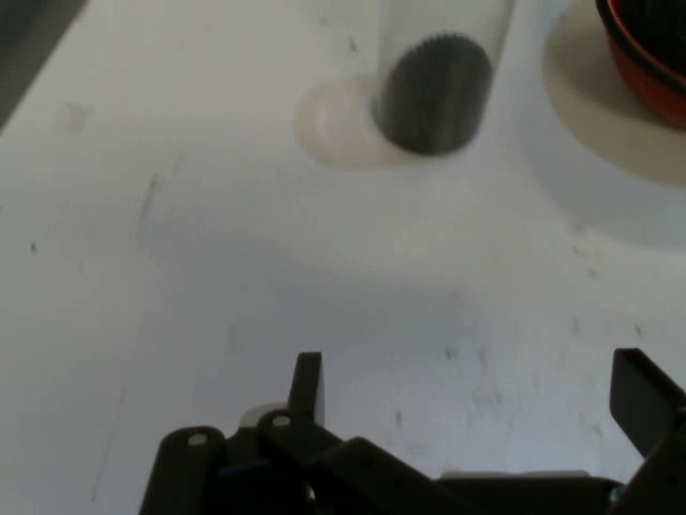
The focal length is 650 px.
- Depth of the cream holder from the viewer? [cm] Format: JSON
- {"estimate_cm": null}
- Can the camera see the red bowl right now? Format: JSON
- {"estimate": true}
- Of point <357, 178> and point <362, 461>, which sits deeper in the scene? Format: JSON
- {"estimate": "point <357, 178>"}
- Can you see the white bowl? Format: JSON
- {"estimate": false}
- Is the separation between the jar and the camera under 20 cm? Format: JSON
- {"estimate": false}
